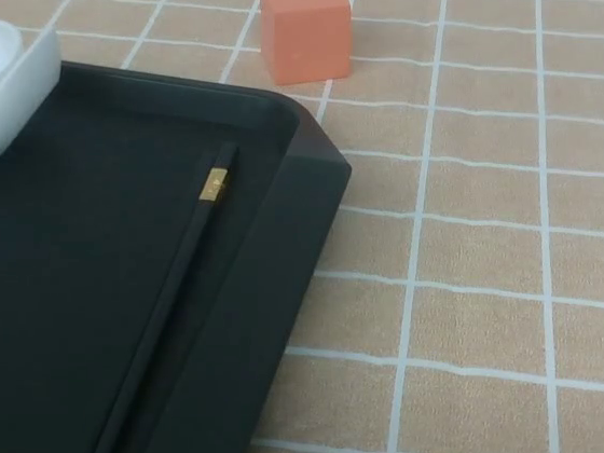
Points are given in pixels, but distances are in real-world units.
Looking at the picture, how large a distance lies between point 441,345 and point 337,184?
70 mm

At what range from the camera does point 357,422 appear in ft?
0.99

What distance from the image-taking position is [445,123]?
428 mm

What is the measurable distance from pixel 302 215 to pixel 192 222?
0.169ft

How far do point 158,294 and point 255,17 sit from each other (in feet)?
0.68

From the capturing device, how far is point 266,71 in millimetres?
463

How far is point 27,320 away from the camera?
333 millimetres

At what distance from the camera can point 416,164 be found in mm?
406

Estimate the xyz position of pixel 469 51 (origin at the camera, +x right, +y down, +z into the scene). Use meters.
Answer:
(0.080, -0.083, 0.476)

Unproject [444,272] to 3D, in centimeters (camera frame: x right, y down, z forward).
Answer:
(5.2, 1.7, 35.4)

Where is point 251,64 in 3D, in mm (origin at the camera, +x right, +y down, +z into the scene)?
(-24, -76, 468)

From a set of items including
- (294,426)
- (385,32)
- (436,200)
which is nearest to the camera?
(294,426)

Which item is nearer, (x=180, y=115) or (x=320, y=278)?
(x=320, y=278)

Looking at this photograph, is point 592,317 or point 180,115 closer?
point 592,317

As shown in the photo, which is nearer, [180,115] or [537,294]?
[537,294]

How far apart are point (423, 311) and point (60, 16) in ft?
0.88

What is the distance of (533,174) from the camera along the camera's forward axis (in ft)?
1.31

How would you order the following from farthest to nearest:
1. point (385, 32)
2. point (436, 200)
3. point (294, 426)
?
point (385, 32)
point (436, 200)
point (294, 426)

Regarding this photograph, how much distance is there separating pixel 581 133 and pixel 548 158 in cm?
2.4

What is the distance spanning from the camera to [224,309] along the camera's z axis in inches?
12.10

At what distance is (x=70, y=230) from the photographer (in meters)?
0.37

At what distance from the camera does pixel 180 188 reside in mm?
390

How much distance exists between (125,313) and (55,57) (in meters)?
0.13
